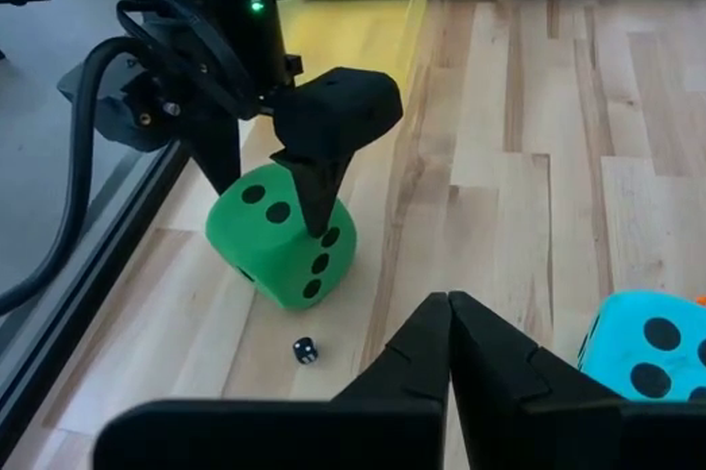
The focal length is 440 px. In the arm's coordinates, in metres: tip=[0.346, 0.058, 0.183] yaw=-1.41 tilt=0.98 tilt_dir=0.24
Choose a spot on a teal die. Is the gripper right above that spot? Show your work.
Teal die: pixel (668, 349)
Going straight down, the gripper lands at: (464, 448)
Offset right in the picture ≈ 0.103 m
Offset up in the picture ≈ 0.029 m
Picture right, in the arm's axes = (cos(yaw), sin(yaw)) = (cos(-1.41), sin(-1.41)) = (0.160, -0.987)
Picture up, in the arm's axes = (-sin(yaw), cos(yaw)) = (0.987, 0.160)
Move = offset right × picture right + offset up × picture up = 0.103 × (0.160, -0.987) + 0.029 × (0.987, 0.160) = (0.045, -0.097) m
New position = tip + move = (0.346, 0.058) + (0.045, -0.097) = (0.391, -0.039) m
Length of the move = √(0.045² + (-0.097)²) = 0.107 m
Lined up (within 0.02 m)? 0.107 ≥ 0.02, so no
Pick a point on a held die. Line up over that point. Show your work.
Held die: pixel (284, 247)
Going straight down, the gripper lands at: (464, 448)
Offset right in the picture ≈ -0.105 m
Offset up in the picture ≈ 0.106 m
Picture right, in the arm's axes = (cos(yaw), sin(yaw)) = (cos(-1.41), sin(-1.41)) = (0.160, -0.987)
Picture up, in the arm's axes = (-sin(yaw), cos(yaw)) = (0.987, 0.160)
Move = offset right × picture right + offset up × picture up = -0.105 × (0.160, -0.987) + 0.106 × (0.987, 0.160) = (0.088, 0.121) m
New position = tip + move = (0.346, 0.058) + (0.088, 0.121) = (0.434, 0.179) m
Length of the move = √(0.088² + 0.121²) = 0.150 m
Lined up already (within 0.02 m)? 0.150 ≥ 0.02, so no
